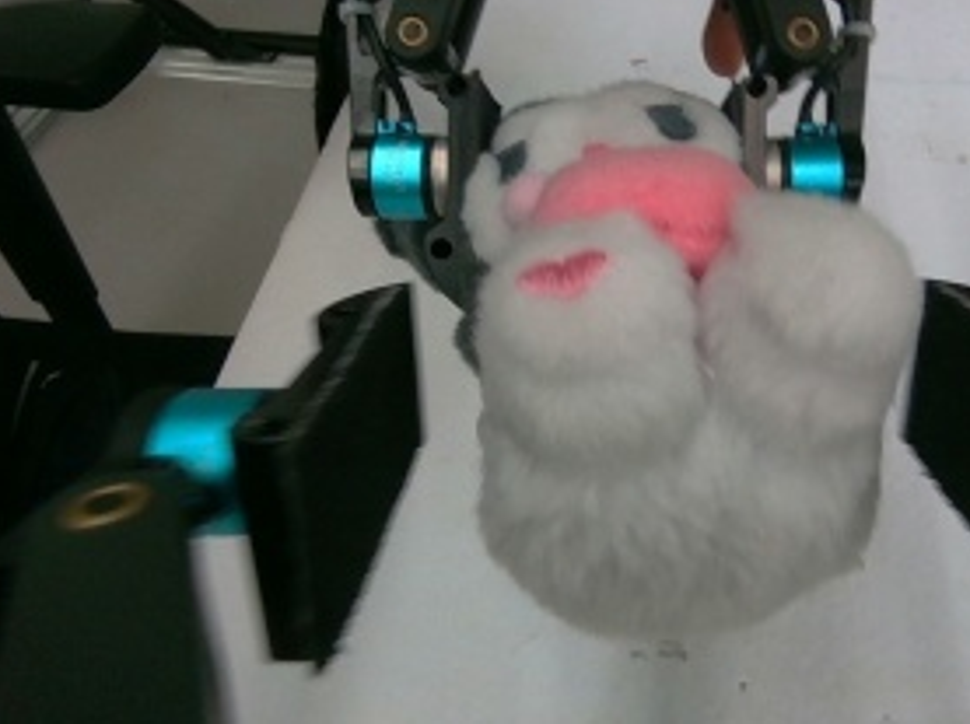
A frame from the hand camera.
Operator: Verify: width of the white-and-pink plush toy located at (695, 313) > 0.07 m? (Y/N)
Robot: N
